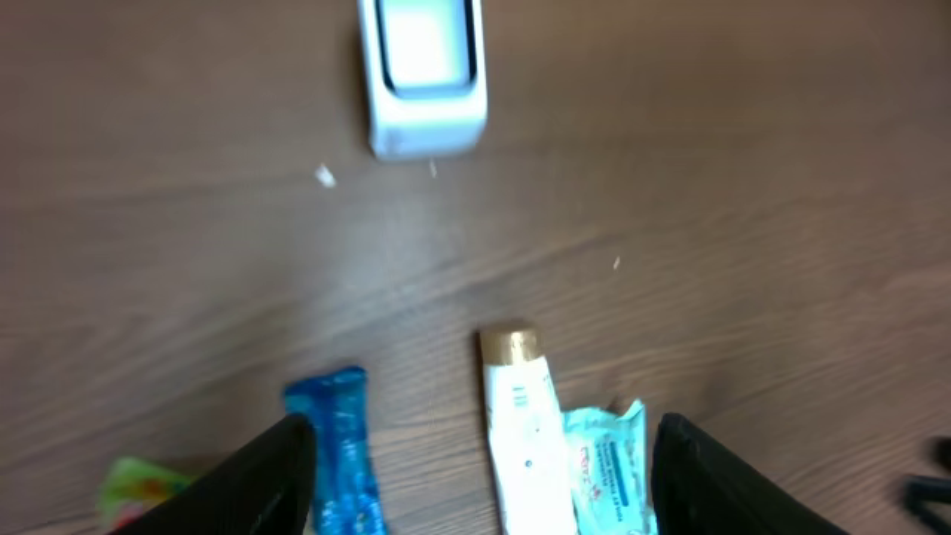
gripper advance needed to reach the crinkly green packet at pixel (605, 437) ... 234 millimeters
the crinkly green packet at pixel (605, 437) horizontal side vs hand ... right
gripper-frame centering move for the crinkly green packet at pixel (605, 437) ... right: 109 millimeters / down: 237 millimeters
